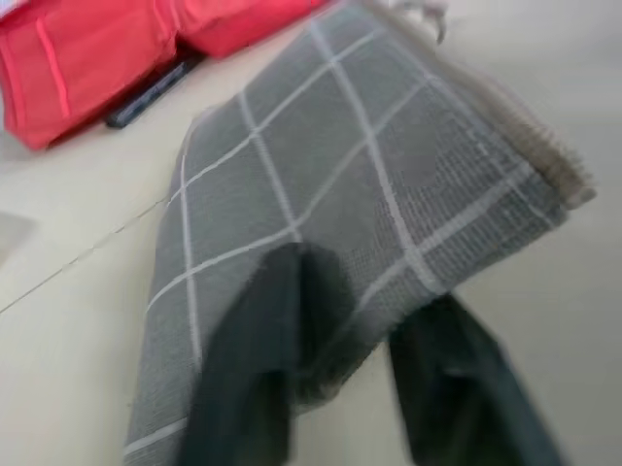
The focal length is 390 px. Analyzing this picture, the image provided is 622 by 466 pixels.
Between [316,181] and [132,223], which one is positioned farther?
[132,223]

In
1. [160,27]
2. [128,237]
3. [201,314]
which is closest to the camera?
[201,314]

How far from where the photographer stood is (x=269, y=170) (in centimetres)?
13.0

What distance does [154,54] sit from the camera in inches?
14.62

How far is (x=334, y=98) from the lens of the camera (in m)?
0.116

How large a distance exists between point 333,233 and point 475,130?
0.039 meters

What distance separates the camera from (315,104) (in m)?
0.122

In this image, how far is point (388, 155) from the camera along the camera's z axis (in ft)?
0.279

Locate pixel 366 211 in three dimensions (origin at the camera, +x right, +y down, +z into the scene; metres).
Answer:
(0.013, -0.005, 0.083)

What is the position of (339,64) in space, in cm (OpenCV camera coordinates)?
(1.0, -5.3, 12.0)

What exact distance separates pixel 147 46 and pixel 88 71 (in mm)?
66

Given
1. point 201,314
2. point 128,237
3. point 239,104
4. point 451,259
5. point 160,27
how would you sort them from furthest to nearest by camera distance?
point 160,27
point 128,237
point 239,104
point 201,314
point 451,259

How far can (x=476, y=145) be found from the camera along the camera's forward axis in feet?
0.214

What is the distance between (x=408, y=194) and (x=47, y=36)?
19.17 inches

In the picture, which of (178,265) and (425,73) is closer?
(425,73)

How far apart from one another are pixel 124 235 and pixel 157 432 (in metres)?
0.160

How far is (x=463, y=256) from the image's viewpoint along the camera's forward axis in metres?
0.064

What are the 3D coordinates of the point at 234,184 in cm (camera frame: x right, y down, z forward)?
(-2.6, -1.8, 13.7)

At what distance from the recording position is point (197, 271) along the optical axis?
0.123m

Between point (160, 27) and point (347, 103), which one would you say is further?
point (160, 27)

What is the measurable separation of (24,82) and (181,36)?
0.573ft

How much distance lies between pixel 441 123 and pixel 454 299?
34mm

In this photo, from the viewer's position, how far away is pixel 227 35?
1.185 feet
